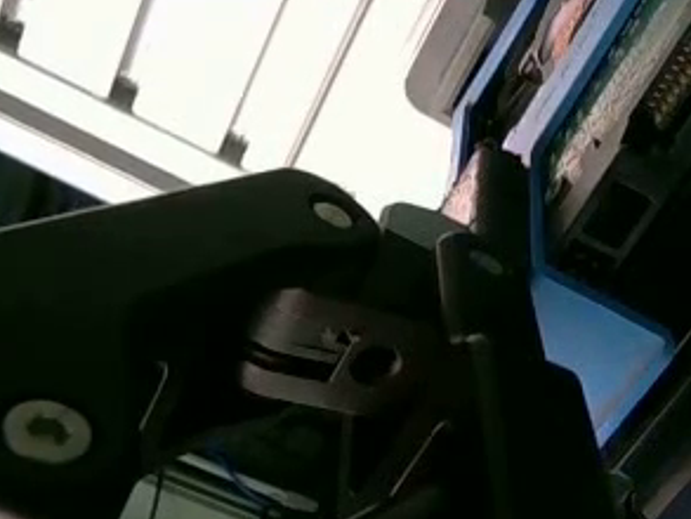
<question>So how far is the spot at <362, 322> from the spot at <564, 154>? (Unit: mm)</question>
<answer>roughly 56 mm</answer>
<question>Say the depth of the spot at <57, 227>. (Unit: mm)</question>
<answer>Depth: 97 mm.</answer>
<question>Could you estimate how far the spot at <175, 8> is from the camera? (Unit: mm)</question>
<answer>Maybe 317 mm.</answer>
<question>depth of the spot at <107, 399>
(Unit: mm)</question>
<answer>Around 80 mm.</answer>
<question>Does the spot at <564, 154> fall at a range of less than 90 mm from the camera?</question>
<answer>no</answer>
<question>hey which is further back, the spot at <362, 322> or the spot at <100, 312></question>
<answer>The spot at <362, 322> sits farther back.</answer>
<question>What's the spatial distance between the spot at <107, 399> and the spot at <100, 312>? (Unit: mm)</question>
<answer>The distance is about 11 mm.</answer>
